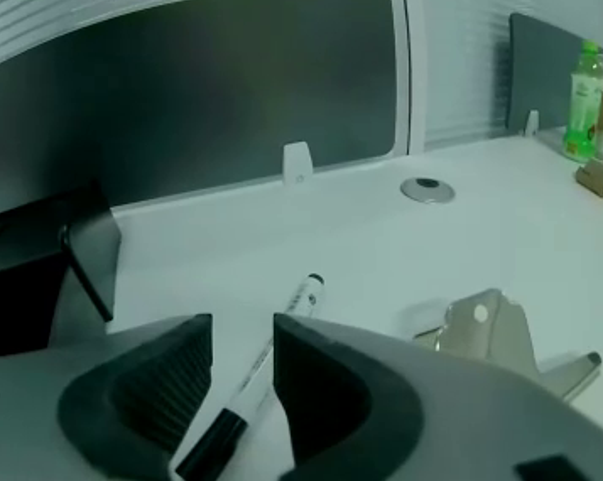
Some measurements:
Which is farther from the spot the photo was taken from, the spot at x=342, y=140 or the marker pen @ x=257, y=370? the spot at x=342, y=140
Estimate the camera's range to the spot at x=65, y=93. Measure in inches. 7.3 inches
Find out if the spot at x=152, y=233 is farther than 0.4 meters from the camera no
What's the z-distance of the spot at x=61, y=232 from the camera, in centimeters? 12.5 centimeters
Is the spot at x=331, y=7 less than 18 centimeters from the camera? no
